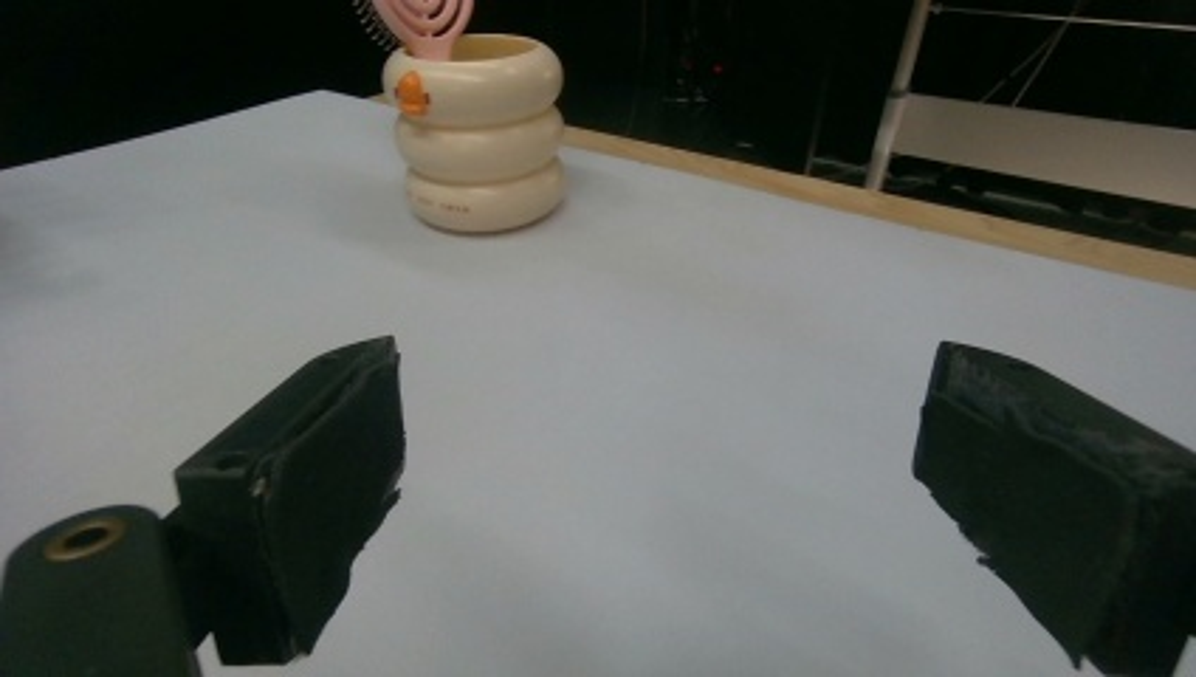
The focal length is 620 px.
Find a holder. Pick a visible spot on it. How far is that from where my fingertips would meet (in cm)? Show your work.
Where the fingertips would meet: at (645, 373), depth ~ 11.2 cm
Holder: at (478, 131), depth ~ 33.6 cm
Ahead = object depth - fingertip depth = 33.6 - 11.2 = 22.4 cm
Right of the fingertips ~ -7.4 cm
Down from the fingertips ~ -12.0 cm
Total distance = sqrt(ahead**2 + right**2 + down**2) = sqrt(22.4**2 + (-7.4)**2 + (-12.0)**2) = 26.5 cm
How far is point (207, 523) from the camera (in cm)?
6.1
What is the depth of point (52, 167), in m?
0.468
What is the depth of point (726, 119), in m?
2.027
